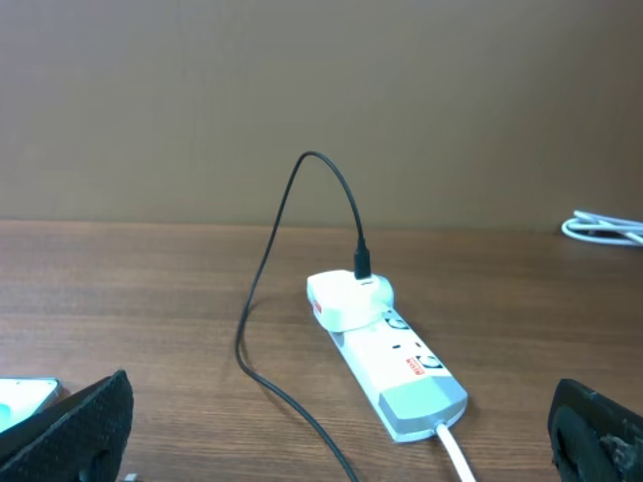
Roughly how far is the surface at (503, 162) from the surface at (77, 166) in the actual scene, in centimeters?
about 61.3 centimeters

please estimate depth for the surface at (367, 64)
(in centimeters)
about 56.2 centimeters

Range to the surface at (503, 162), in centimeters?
about 60.7 centimeters

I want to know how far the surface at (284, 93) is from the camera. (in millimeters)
about 583 millimeters

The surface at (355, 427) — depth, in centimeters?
about 31.3 centimeters

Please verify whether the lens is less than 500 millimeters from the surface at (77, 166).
no

